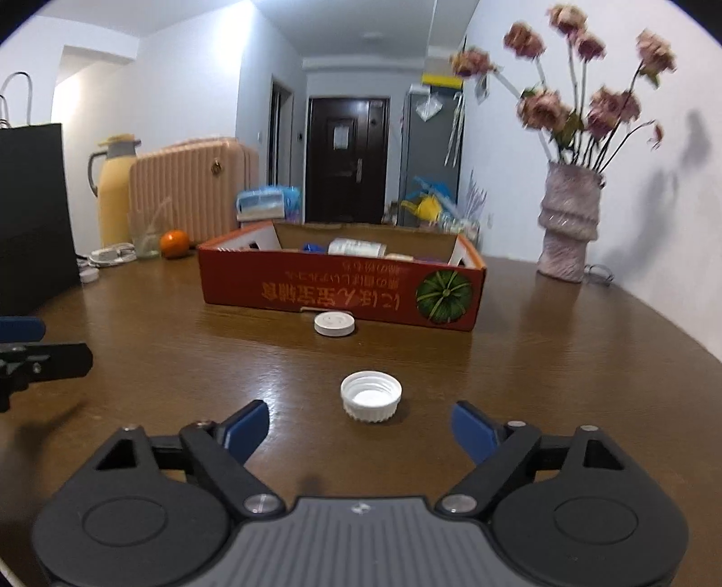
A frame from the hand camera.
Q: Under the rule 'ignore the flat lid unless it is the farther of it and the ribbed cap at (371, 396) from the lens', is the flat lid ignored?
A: no
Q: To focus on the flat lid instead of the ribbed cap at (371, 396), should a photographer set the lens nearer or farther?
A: farther
